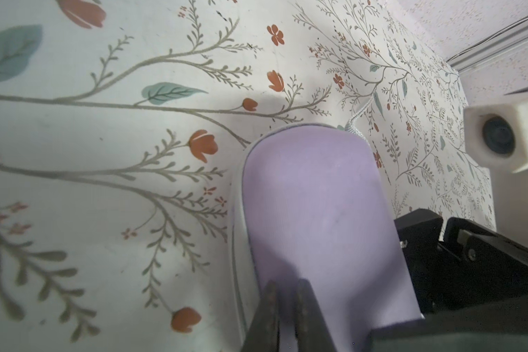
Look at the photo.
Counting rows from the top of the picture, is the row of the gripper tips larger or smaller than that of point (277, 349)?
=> Smaller
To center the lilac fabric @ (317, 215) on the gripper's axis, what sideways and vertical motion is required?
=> Right: 1.0 centimeters, up: 2.3 centimeters
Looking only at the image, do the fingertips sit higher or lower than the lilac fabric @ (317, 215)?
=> Lower
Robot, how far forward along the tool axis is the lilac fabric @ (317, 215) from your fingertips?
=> Approximately 1.8 centimeters
